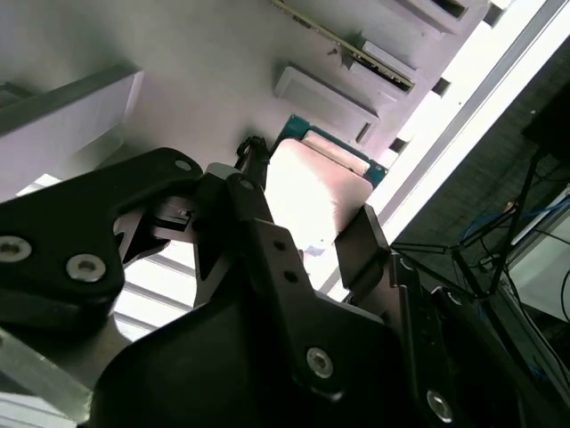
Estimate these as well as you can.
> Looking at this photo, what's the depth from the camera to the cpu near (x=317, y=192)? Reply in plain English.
That's 0.145 m.
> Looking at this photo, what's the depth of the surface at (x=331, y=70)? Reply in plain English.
That's 0.188 m.
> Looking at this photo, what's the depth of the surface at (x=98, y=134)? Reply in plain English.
That's 0.176 m.
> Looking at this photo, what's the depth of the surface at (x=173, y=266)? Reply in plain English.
That's 0.275 m.
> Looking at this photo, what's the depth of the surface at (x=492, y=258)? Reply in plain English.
That's 1.189 m.
